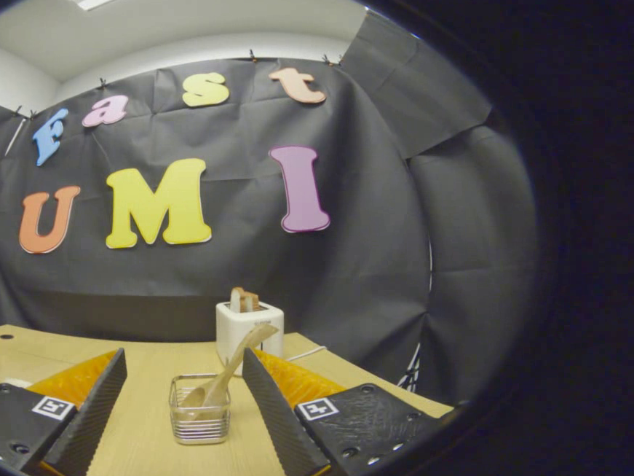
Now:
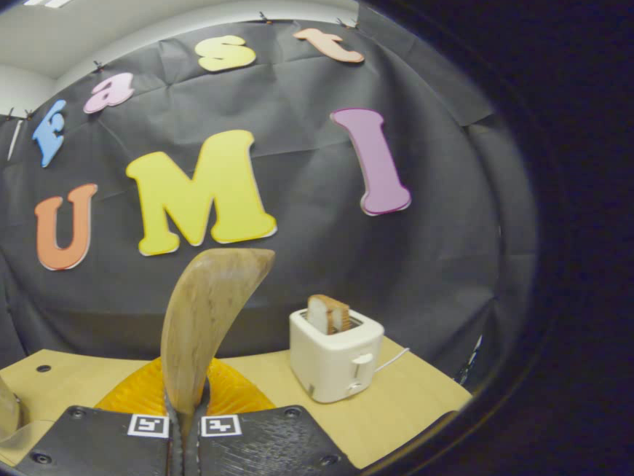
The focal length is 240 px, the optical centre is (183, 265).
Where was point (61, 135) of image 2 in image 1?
[58, 140]
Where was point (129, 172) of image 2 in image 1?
[108, 181]
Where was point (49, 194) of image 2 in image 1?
[39, 190]
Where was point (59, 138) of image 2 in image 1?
[56, 143]
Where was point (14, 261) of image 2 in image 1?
out of view
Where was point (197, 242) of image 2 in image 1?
[151, 241]
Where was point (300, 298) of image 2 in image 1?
[227, 293]
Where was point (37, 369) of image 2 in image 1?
[0, 336]
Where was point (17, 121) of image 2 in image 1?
[21, 119]
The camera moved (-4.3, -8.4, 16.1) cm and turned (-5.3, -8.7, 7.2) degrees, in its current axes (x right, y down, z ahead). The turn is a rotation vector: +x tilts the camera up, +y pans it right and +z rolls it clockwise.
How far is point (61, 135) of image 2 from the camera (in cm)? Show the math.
Match in image 1: (58, 140)
Lens distortion: too large to triangulate
Estimated depth ≈ 79.3 cm
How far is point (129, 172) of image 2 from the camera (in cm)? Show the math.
Match in image 1: (108, 181)
Lens distortion: too large to triangulate
Estimated depth ≈ 65.4 cm
